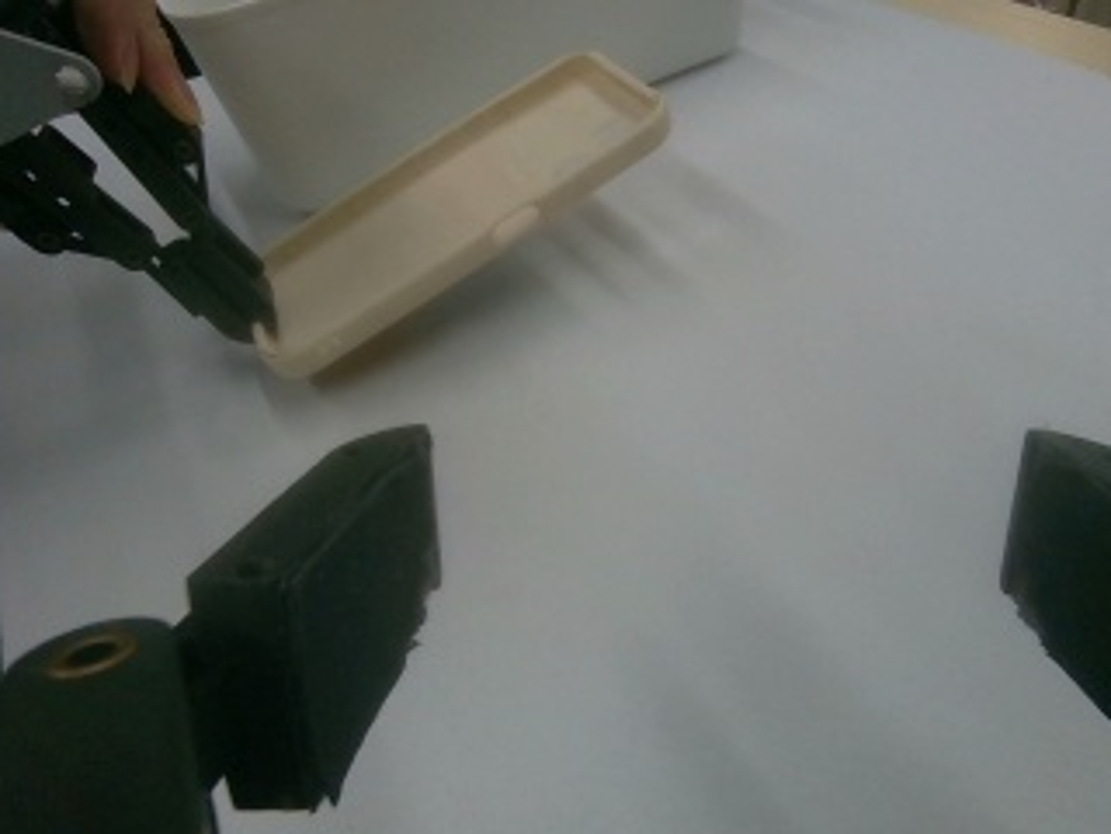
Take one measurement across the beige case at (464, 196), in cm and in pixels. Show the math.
Actual span ≈ 17.1 cm
Edge pixels: (253, 337), (638, 81)
Apparent span = sqrt((638 - 253)^2 + (337 - 81)^2) = 462 px
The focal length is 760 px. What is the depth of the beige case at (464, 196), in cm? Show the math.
Depth = focal length * actual span / apparent span = 760 * 17.1 / 462 = 28.1 cm
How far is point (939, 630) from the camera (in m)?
0.191
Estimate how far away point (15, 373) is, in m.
0.296
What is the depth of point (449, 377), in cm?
27.0
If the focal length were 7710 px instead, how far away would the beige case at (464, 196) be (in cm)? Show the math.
Depth = focal length * actual span / apparent span = 7710 * 17.1 / 462 = 285.4 cm
